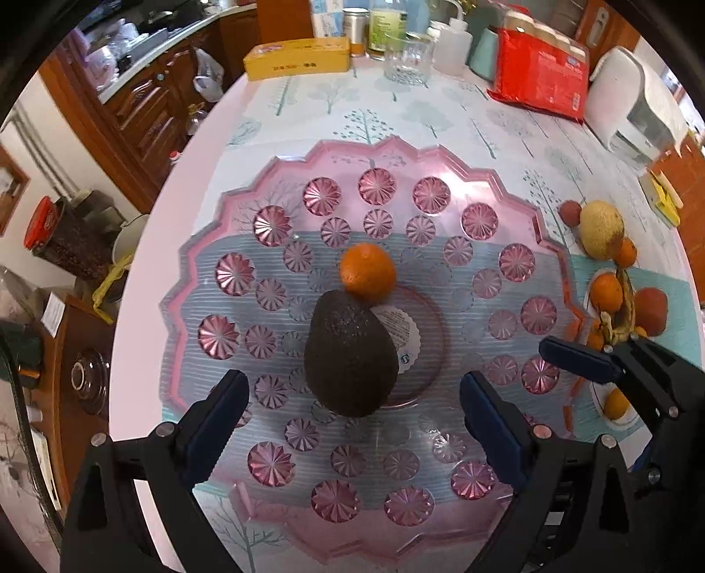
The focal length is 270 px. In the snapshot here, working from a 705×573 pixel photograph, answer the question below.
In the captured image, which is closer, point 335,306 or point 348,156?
point 335,306

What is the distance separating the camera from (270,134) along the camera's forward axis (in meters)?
0.278

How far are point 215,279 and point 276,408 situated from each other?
0.299ft

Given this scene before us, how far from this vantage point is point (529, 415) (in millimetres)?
137

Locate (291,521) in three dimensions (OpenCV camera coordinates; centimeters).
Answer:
(-3.1, 11.6, 10.4)

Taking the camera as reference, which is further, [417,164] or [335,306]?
[417,164]

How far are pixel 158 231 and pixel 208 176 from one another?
0.084 meters

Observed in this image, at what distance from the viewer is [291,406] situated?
163 millimetres

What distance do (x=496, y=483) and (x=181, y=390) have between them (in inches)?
7.53

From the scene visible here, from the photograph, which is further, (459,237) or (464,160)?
(464,160)

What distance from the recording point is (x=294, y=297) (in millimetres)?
194

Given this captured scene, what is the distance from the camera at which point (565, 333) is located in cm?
14.3

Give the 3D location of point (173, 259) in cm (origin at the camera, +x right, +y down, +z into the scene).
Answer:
(-17.1, -3.8, 22.0)

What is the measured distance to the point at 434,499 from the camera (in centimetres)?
12.2

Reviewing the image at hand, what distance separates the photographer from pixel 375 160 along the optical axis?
185 millimetres

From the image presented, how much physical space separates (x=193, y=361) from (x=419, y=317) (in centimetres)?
16.0

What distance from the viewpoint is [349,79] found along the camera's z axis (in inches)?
13.18

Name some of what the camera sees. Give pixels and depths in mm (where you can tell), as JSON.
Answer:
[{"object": "small orange", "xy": [368, 273], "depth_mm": 176}, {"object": "white appliance", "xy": [630, 102]}, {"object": "pink glass plate", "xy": [481, 197]}, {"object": "dark avocado", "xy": [350, 355], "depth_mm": 144}]
